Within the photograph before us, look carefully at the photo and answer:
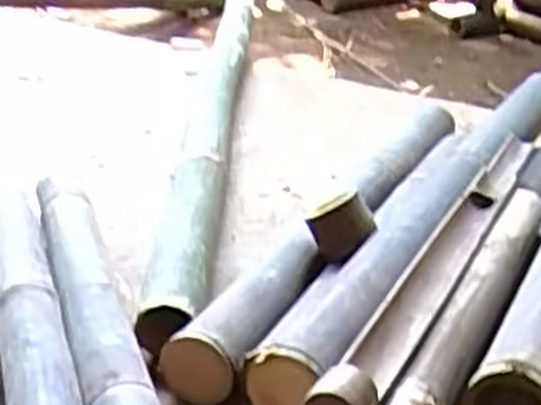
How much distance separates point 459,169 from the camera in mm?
1054

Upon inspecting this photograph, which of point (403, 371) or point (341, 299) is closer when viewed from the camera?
point (403, 371)

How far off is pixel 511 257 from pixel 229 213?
1.523ft

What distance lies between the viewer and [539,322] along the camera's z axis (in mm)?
744

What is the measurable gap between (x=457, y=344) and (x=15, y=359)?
0.395 meters

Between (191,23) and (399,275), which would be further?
(191,23)

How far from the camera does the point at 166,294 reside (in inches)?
36.32

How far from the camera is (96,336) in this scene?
0.864 m

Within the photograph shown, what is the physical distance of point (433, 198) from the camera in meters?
0.987

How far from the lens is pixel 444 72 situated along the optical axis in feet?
8.438

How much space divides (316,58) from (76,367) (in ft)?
5.735

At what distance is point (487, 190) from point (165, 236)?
38.3cm

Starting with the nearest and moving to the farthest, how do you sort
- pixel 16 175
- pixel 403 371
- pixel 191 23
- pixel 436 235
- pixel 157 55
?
pixel 403 371, pixel 436 235, pixel 16 175, pixel 157 55, pixel 191 23

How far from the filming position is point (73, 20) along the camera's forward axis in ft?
7.796

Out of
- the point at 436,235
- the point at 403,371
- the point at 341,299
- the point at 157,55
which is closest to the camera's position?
the point at 403,371

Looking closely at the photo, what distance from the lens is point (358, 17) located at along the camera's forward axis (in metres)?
2.735

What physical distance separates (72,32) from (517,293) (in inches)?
70.24

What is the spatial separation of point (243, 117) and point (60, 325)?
27.08 inches

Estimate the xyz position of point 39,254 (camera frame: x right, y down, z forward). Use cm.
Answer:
(-25.2, 5.9, 102.4)

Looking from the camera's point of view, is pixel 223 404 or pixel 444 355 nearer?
pixel 444 355

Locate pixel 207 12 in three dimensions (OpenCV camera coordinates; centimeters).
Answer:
(-18.5, -57.3, 279.2)

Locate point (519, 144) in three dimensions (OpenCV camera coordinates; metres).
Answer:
(0.331, -0.079, 1.177)

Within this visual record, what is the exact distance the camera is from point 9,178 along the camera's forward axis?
1264 millimetres
